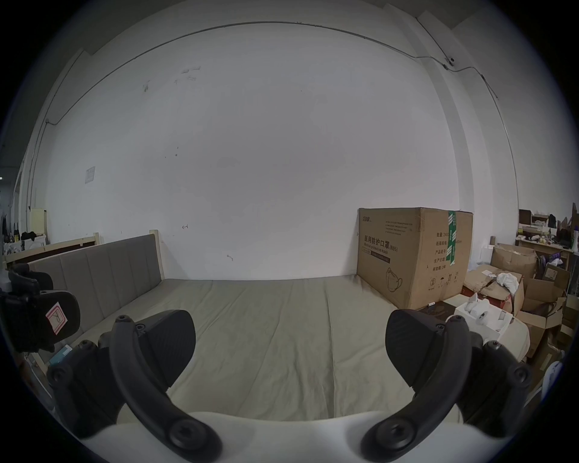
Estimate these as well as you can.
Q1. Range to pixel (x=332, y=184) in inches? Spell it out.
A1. forty-four inches

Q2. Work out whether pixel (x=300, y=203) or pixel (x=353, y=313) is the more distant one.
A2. pixel (x=300, y=203)

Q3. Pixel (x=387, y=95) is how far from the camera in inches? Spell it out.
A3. forty-two inches

